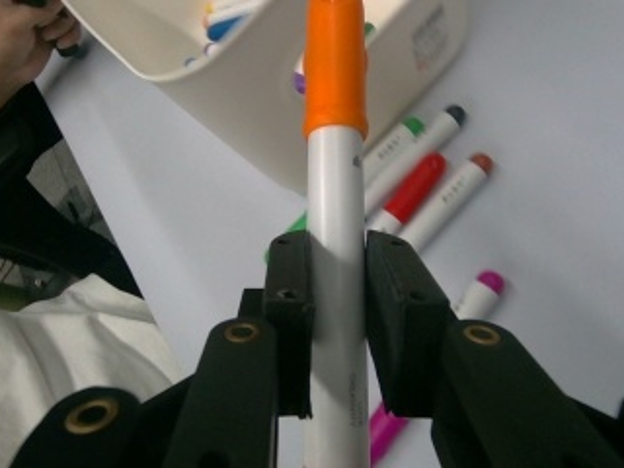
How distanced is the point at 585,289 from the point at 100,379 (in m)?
0.39

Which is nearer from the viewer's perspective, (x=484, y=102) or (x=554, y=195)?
(x=554, y=195)

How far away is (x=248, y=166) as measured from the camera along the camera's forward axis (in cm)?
33.5

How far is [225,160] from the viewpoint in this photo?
347 mm

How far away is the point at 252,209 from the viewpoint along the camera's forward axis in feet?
1.05

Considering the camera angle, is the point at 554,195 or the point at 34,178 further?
the point at 34,178

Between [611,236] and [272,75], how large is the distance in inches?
7.44

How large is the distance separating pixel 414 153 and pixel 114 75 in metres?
0.35

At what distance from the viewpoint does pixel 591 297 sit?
0.22m

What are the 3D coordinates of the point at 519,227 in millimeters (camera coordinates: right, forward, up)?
(116, 242, 4)

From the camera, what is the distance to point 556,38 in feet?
0.87

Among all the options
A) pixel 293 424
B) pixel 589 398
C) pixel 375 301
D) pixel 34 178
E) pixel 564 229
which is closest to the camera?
pixel 375 301

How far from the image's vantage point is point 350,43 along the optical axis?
0.11 m

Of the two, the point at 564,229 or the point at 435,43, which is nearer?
the point at 564,229

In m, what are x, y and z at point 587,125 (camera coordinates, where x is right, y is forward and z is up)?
(0.154, 0.242, 0.061)

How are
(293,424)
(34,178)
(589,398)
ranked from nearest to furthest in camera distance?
(589,398) → (293,424) → (34,178)

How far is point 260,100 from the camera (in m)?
0.20

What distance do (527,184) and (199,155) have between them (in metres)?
0.25

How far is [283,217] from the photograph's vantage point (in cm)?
30.8

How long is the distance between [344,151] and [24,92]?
0.54 metres

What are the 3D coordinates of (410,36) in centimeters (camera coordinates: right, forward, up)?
(5.3, 23.2, 10.7)

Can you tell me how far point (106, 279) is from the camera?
0.48 meters

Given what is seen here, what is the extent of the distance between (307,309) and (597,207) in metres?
0.22
